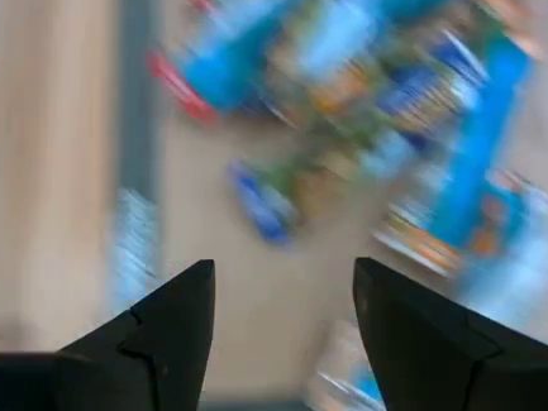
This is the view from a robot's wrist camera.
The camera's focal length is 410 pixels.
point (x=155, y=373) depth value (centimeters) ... 6.0
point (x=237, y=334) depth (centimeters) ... 19.5
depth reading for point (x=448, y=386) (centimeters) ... 6.6
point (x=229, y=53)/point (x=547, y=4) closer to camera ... point (x=229, y=53)
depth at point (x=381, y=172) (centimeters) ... 20.7
